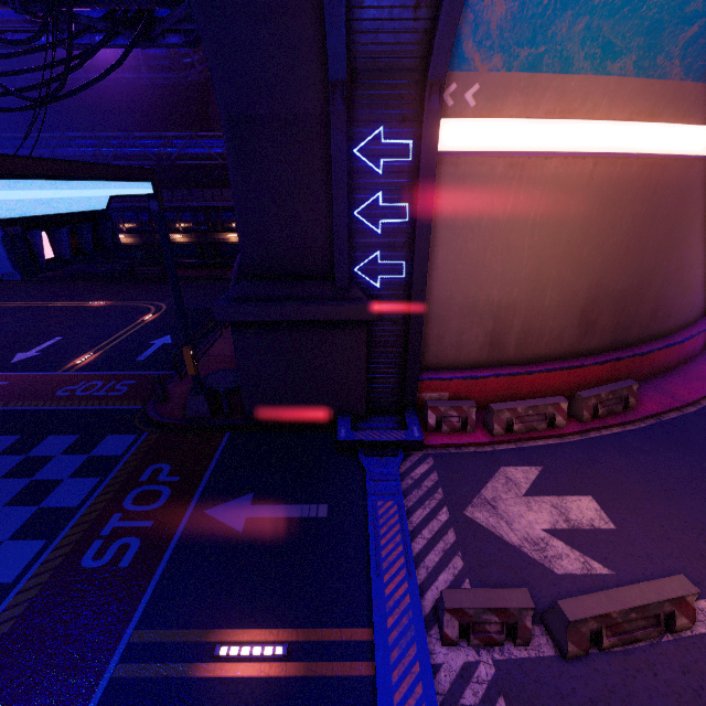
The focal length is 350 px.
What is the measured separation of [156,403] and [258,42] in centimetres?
1079

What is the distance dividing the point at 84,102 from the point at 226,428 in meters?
45.6

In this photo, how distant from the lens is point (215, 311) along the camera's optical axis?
9.55 m

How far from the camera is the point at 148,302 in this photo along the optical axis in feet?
77.8

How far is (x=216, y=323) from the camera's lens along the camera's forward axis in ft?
65.6

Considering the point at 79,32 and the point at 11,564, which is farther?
the point at 79,32

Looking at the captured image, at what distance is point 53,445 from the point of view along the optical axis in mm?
10648

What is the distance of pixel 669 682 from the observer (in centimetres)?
550

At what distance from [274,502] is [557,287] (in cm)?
1052

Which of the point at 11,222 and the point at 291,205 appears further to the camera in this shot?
the point at 291,205

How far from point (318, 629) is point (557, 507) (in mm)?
6084

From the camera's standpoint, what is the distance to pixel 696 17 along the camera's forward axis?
7.46 meters

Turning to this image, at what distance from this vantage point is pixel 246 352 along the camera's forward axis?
1038 centimetres

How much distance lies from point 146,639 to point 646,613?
334 inches

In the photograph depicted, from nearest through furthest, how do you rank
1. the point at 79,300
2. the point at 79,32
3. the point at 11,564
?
the point at 11,564, the point at 79,32, the point at 79,300

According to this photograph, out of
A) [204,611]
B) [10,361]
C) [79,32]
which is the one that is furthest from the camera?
[10,361]

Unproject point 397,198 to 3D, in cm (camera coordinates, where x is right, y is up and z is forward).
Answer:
(114, 394, 898)

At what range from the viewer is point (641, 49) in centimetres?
790

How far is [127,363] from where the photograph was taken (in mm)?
15562

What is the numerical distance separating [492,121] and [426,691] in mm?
11943

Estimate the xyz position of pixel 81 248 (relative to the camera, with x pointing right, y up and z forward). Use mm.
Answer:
(-4989, 1913, 6477)

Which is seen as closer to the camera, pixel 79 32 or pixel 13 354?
pixel 79 32

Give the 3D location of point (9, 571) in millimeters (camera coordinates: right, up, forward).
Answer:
(-6951, -4429, 7141)
